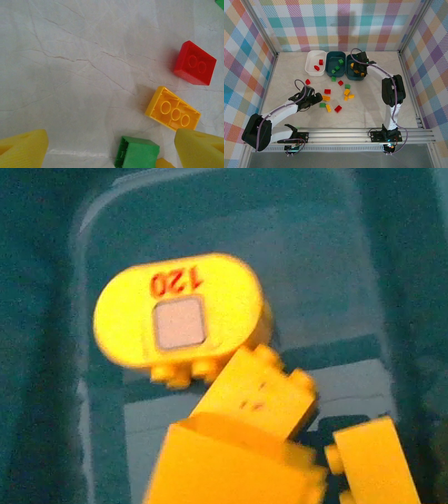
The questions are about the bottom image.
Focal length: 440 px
Question: Distance from camera: which is greater, the spot at pixel (274, 402) or the teal bin at (0, 321)?
Answer: The teal bin at (0, 321).

Question: distance from camera to the spot at pixel (350, 306), in meters?
Answer: 0.178m.

Question: Please tell me the depth of the spot at pixel (384, 283) as seen from the camera. In meters, please.
Answer: 0.171m.

Question: From the camera's viewpoint, is the spot at pixel (168, 419) closer in than the spot at pixel (401, 382)? (yes/no)
Answer: No.

Question: Seen from the camera, which is farther off, the spot at pixel (334, 331) or the spot at pixel (432, 419)?
Answer: The spot at pixel (334, 331).

Question: What is the Euclidean distance between the spot at pixel (334, 331) and the teal bin at (0, 321), in meters?
Answer: 0.128m.

